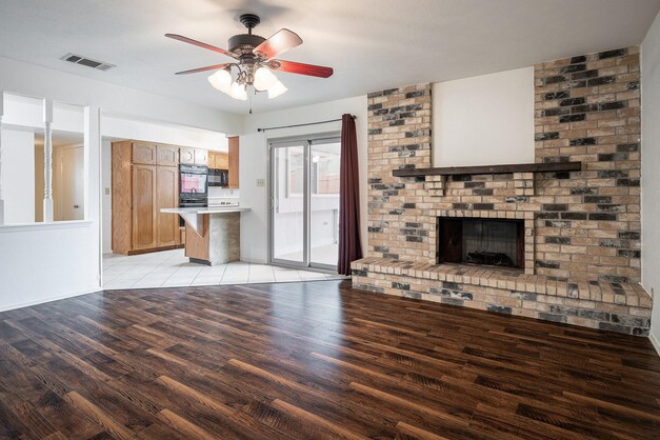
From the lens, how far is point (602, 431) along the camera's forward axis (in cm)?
180

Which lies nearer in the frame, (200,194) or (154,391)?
(154,391)

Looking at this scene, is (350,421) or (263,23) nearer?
(350,421)

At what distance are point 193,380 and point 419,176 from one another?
335cm

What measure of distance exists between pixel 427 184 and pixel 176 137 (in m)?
5.80

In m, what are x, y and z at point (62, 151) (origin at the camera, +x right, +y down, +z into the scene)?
(-5.58, -1.44, 7.90)

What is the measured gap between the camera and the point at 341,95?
5.14m

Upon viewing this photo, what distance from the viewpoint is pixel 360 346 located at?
9.26 ft

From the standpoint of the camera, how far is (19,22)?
119 inches

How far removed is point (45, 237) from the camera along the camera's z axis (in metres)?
4.10

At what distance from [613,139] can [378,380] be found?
316cm

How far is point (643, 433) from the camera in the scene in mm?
1787

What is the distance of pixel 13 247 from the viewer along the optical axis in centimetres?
385

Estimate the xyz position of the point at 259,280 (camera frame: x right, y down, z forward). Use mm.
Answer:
(-952, 816, 5104)

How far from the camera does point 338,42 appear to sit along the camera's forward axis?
133 inches

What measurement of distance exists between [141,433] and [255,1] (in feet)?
8.91

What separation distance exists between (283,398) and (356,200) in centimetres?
338

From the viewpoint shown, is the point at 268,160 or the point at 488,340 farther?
the point at 268,160

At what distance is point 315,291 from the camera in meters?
4.55

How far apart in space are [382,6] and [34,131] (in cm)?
615

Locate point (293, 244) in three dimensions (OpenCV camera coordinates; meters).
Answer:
(-0.61, 0.41, 6.22)

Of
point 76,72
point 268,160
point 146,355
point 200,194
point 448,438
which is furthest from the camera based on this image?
point 200,194

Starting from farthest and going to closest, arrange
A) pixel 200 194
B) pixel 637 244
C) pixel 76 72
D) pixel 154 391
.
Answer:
1. pixel 200 194
2. pixel 76 72
3. pixel 637 244
4. pixel 154 391
